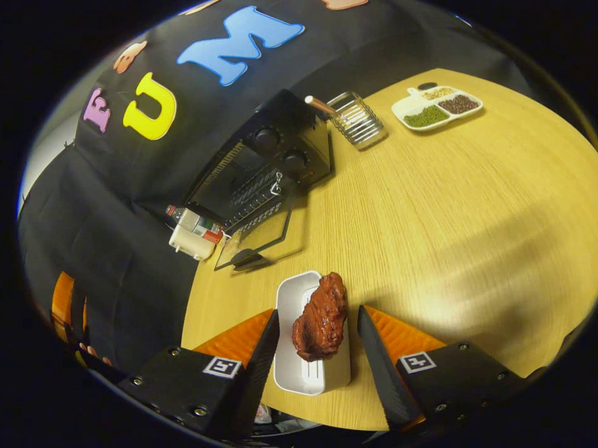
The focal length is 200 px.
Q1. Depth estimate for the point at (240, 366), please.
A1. ~6.3 centimeters

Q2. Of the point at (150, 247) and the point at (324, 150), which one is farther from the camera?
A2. the point at (150, 247)

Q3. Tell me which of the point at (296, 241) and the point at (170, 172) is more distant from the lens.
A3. the point at (170, 172)

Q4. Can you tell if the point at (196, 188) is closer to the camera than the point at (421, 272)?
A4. nope

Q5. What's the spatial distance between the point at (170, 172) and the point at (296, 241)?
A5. ~79.1 centimeters

